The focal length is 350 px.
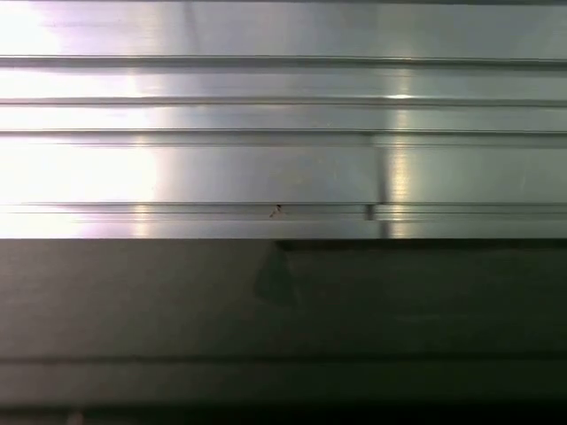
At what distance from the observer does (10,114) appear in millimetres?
186

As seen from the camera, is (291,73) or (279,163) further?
(279,163)

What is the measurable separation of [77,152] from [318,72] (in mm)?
143

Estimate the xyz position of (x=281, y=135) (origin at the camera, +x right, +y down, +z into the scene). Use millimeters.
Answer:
(-2, -47, 200)

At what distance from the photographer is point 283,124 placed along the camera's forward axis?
19.7 centimetres

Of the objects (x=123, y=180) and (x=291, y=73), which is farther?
(x=123, y=180)

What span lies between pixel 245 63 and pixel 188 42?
3.2cm

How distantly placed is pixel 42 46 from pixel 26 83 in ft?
0.070

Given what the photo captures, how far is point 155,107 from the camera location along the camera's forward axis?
0.190 metres

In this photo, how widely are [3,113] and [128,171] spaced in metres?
0.068

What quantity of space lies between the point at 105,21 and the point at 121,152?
0.068 meters

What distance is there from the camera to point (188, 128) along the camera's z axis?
194 mm

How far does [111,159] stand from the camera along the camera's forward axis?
7.92 inches

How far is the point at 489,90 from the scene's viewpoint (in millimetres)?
193

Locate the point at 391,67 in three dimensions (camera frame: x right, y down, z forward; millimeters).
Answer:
(57, -80, 186)

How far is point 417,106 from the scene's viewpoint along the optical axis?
0.196m

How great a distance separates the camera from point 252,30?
0.181 metres

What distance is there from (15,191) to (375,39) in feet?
0.730

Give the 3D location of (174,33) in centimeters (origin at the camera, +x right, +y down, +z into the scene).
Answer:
(-5.7, -9.6, 18.1)

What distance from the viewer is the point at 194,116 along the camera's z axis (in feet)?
0.629
